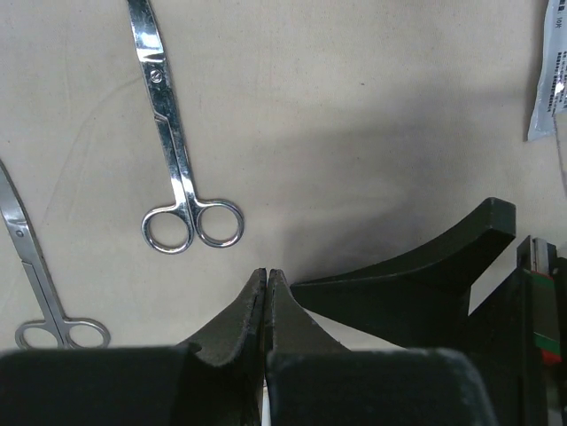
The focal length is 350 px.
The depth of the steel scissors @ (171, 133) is 158 mm.
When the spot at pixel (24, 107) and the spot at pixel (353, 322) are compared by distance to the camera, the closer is the spot at pixel (24, 107).
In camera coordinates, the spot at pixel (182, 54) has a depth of 144 mm.
